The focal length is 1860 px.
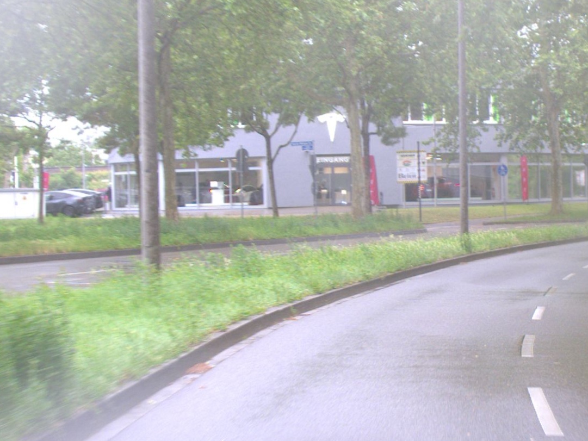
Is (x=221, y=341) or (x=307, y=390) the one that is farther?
(x=221, y=341)

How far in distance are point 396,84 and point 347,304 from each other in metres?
43.8

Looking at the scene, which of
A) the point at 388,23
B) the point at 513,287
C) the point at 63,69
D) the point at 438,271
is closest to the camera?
the point at 513,287

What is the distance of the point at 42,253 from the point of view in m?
42.8

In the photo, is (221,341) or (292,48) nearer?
(221,341)

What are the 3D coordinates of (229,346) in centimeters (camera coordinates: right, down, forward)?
(-62, 121, 1798)

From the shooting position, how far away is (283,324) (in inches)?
866

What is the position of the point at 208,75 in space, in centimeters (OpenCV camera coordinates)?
(-257, -432, 5624)

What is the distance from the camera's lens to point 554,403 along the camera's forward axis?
1452 centimetres

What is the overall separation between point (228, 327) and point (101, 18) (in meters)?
24.6

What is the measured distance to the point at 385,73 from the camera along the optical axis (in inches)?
2904

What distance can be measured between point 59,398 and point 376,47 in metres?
54.4

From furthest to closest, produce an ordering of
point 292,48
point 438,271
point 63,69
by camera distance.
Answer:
point 292,48 → point 63,69 → point 438,271

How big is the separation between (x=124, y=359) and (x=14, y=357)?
3313mm

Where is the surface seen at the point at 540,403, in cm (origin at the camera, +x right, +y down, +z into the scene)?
(193, 142, 1451)

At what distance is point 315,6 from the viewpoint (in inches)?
2219

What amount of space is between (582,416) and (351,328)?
8949 mm

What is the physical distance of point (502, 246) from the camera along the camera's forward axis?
4836cm

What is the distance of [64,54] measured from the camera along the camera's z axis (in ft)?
155

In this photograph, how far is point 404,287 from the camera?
33.1m

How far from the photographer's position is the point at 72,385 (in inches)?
448

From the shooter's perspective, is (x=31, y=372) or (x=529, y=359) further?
(x=529, y=359)

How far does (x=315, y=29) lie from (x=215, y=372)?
4448 centimetres
